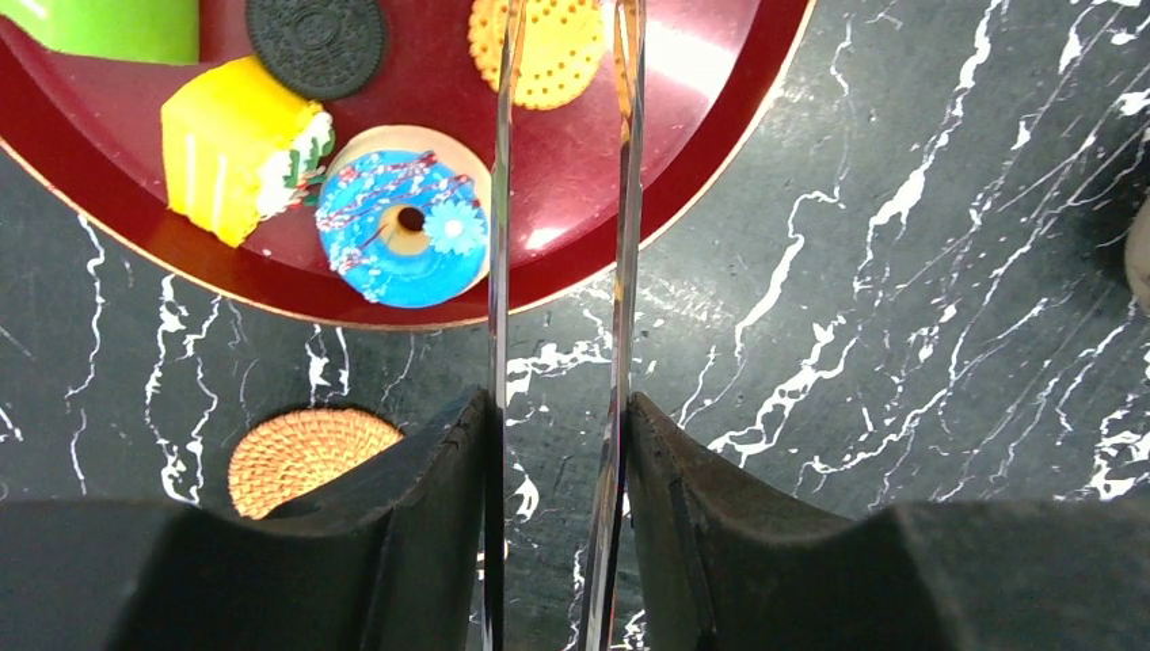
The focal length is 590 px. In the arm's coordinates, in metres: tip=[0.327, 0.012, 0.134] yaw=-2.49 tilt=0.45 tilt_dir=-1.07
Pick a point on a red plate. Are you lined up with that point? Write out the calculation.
Red plate: at (82, 102)
Spot straight below the gripper: (540, 268)
Error right in the image ≈ -0.169 m
Error up in the image ≈ 0.065 m
Image right, in the arm's axes = (cos(yaw), sin(yaw)) = (cos(-2.49), sin(-2.49)) = (-0.795, -0.606)
Image up, in the arm's axes = (-sin(yaw), cos(yaw)) = (0.606, -0.795)
Move = error right × image right + error up × image up = -0.169 × (-0.795, -0.606) + 0.065 × (0.606, -0.795) = (0.174, 0.051) m
Goal = tip + move = (0.327, 0.012) + (0.174, 0.051) = (0.501, 0.063) m
Distance to move = √(0.174² + 0.051²) = 0.181 m
Lined up (within 0.02 m)? 0.181 ≥ 0.02, so no
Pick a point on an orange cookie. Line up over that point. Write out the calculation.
Orange cookie: at (560, 60)
Spot straight below the gripper: (540, 268)
Error right in the image ≈ 0.007 m
Error up in the image ≈ 0.079 m
Image right, in the arm's axes = (cos(yaw), sin(yaw)) = (cos(-2.49), sin(-2.49)) = (-0.795, -0.606)
Image up, in the arm's axes = (-sin(yaw), cos(yaw)) = (0.606, -0.795)
Move = error right × image right + error up × image up = 0.007 × (-0.795, -0.606) + 0.079 × (0.606, -0.795) = (0.042, -0.067) m
Goal = tip + move = (0.327, 0.012) + (0.042, -0.067) = (0.369, -0.055) m
Distance to move = √(0.042² + (-0.067)²) = 0.079 m
Lined up to begin with (within 0.02 m)? 0.079 ≥ 0.02, so no
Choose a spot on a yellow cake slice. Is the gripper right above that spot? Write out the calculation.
Yellow cake slice: at (250, 136)
Spot straight below the gripper: (540, 268)
Error right in the image ≈ -0.094 m
Error up in the image ≈ 0.057 m
Image right, in the arm's axes = (cos(yaw), sin(yaw)) = (cos(-2.49), sin(-2.49)) = (-0.795, -0.606)
Image up, in the arm's axes = (-sin(yaw), cos(yaw)) = (0.606, -0.795)
Move = error right × image right + error up × image up = -0.094 × (-0.795, -0.606) + 0.057 × (0.606, -0.795) = (0.109, 0.012) m
Goal = tip + move = (0.327, 0.012) + (0.109, 0.012) = (0.436, 0.024) m
Distance to move = √(0.109² + 0.012²) = 0.110 m
Lined up (within 0.02 m)? 0.110 ≥ 0.02, so no
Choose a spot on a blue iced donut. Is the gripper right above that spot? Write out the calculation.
Blue iced donut: at (408, 172)
Spot straight below the gripper: (540, 268)
Error right in the image ≈ -0.046 m
Error up in the image ≈ 0.044 m
Image right, in the arm's axes = (cos(yaw), sin(yaw)) = (cos(-2.49), sin(-2.49)) = (-0.795, -0.606)
Image up, in the arm's axes = (-sin(yaw), cos(yaw)) = (0.606, -0.795)
Move = error right × image right + error up × image up = -0.046 × (-0.795, -0.606) + 0.044 × (0.606, -0.795) = (0.063, -0.007) m
Goal = tip + move = (0.327, 0.012) + (0.063, -0.007) = (0.390, 0.005) m
Distance to move = √(0.063² + (-0.007)²) = 0.063 m
Lined up (within 0.02 m)? 0.063 ≥ 0.02, so no
